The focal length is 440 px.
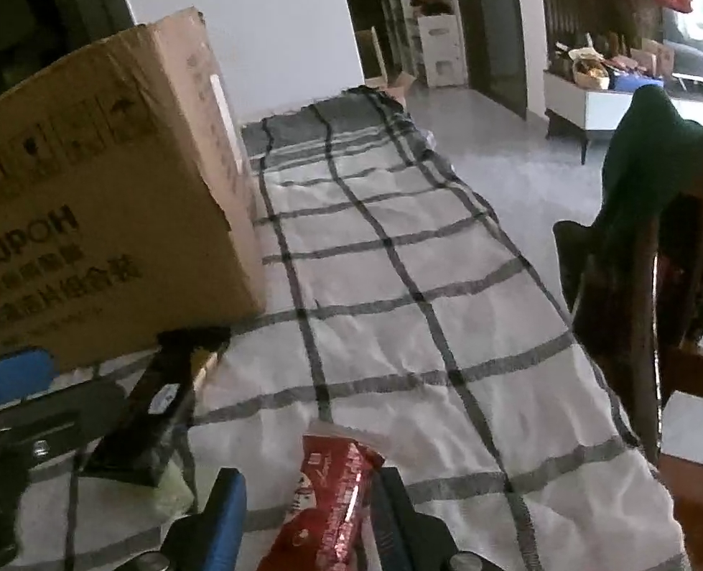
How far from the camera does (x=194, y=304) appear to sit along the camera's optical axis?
7.99 inches

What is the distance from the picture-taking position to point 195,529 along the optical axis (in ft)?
0.246

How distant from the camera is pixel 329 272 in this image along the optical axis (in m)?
0.241

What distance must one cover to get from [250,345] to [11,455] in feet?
0.442

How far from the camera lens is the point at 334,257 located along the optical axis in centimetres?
25.1

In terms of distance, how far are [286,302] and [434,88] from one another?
3.381 metres

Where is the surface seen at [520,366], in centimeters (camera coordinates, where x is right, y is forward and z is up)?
(6.9, 16.8, -3.0)

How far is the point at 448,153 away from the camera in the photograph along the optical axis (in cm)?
211.9

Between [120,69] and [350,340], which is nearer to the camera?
[120,69]

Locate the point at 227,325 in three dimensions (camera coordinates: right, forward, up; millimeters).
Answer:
(-61, 215, -19)

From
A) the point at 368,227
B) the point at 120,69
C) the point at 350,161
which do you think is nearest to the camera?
the point at 120,69

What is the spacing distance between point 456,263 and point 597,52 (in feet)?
7.579

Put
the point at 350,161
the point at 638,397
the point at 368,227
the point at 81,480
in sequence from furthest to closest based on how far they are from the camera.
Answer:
the point at 350,161 > the point at 368,227 > the point at 638,397 > the point at 81,480

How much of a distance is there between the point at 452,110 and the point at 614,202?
2.659m

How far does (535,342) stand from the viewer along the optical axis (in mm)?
175

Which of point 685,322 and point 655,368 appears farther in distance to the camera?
point 685,322

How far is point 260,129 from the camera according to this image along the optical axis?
483mm

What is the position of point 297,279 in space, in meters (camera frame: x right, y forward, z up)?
(-0.029, 0.241, 0.004)

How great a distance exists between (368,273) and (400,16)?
3743 mm

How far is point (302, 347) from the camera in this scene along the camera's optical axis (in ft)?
0.653

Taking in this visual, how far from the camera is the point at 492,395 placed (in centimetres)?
16.1

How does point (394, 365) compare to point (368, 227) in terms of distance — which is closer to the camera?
point (394, 365)

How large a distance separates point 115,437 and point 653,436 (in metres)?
0.244
